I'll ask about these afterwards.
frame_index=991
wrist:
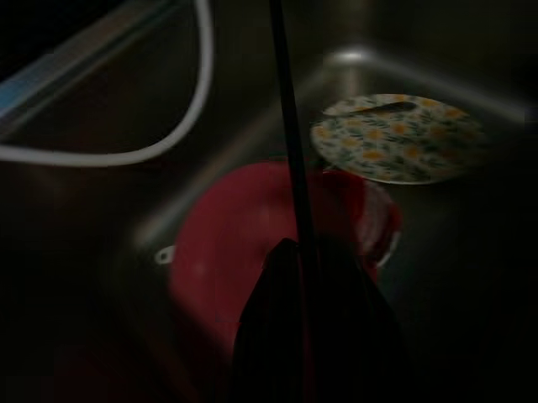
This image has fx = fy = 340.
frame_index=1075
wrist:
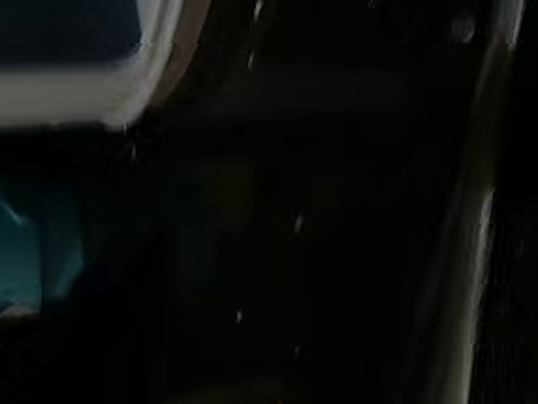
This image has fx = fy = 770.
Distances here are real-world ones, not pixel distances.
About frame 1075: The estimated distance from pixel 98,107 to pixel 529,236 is 194 mm.
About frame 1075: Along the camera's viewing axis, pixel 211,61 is 231 mm out.
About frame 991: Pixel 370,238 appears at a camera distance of 310 mm.
